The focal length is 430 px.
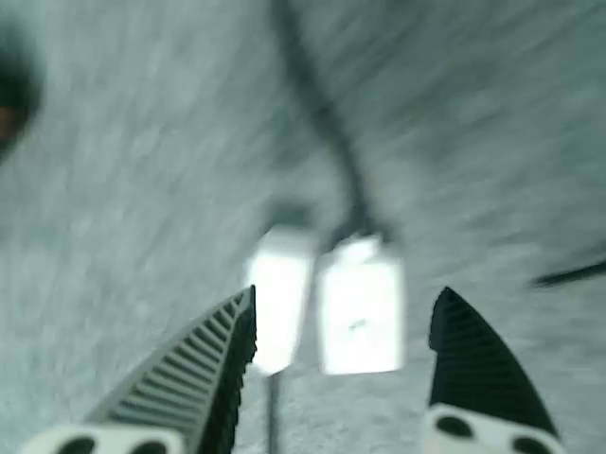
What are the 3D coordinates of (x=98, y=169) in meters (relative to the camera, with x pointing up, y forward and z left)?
(0.024, 0.180, 0.085)

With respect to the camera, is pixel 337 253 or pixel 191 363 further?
pixel 337 253

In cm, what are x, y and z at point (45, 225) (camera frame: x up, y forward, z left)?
(0.1, 19.0, 11.3)

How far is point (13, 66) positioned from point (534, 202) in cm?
21.4

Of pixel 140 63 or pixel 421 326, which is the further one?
pixel 421 326

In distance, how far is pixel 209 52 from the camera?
6.35 inches

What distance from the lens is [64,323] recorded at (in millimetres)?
207

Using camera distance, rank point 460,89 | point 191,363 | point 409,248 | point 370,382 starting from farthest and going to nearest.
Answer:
point 370,382, point 409,248, point 460,89, point 191,363

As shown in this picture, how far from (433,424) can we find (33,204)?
0.18 meters

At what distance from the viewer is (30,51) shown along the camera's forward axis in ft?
0.55

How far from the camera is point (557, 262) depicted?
17.8 cm

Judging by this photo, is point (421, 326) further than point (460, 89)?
Yes

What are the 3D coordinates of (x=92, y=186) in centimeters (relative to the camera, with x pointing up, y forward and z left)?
(1.7, 18.2, 8.9)

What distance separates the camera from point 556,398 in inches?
7.81

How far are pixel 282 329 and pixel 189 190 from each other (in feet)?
0.23

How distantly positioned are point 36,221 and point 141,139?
6.4 centimetres

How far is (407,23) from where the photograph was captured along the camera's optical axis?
15.2 cm

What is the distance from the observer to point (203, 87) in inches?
6.52

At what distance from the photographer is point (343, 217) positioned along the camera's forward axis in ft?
0.58

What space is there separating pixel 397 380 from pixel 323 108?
130mm

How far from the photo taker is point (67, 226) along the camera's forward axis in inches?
7.45

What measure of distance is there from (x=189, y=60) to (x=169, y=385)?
0.405 feet

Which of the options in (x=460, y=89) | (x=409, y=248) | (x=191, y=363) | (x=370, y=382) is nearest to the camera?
(x=191, y=363)
